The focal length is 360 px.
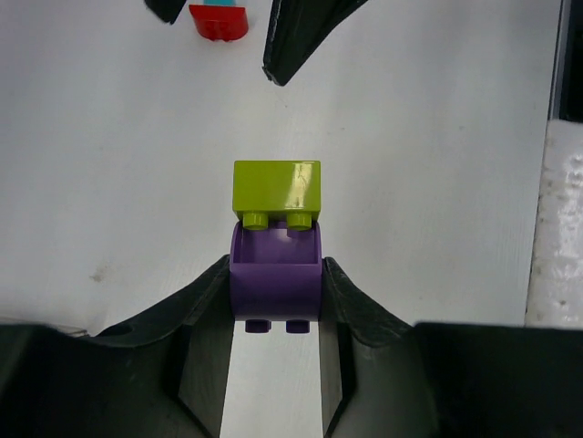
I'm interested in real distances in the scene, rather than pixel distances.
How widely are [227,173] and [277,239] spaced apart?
0.271 metres

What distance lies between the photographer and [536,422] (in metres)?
0.029

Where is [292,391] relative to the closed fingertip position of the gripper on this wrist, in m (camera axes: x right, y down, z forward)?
(0.010, 0.147, 0.198)

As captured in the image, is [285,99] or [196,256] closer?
[196,256]

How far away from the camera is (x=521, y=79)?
39.9 cm

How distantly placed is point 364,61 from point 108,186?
0.319m

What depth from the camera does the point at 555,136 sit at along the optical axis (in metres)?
0.387

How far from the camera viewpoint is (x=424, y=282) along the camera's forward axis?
1.192 feet

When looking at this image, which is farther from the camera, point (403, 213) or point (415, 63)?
point (415, 63)

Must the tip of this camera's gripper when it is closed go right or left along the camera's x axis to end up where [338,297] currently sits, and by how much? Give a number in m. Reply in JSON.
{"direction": "right", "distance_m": 0.019}

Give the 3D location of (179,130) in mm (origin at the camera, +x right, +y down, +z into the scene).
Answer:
(-120, -105, 396)

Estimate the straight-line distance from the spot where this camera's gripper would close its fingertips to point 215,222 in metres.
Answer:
0.240

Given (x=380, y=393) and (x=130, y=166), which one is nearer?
(x=380, y=393)

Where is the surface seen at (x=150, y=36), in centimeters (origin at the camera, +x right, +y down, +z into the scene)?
(-16.2, -22.1, 41.7)

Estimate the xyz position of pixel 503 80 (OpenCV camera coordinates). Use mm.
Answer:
(244, -162, 399)

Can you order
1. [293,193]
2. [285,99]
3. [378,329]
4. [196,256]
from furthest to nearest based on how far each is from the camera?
1. [285,99]
2. [196,256]
3. [293,193]
4. [378,329]

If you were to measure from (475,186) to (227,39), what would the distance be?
0.323 m

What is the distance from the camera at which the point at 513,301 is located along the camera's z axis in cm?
35.9

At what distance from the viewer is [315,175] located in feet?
0.415

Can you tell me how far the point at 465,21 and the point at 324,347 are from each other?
0.455 meters

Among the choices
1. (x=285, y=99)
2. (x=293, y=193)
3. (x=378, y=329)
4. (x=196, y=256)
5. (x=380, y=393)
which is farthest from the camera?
(x=285, y=99)

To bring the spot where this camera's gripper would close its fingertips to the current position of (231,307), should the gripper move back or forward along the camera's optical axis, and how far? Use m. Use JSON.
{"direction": "back", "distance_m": 0.024}

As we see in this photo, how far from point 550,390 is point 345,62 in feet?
1.403

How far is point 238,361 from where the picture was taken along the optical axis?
35.4 centimetres

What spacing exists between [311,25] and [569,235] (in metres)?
0.393

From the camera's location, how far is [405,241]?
1.216 feet

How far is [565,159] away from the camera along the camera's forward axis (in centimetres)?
38.2
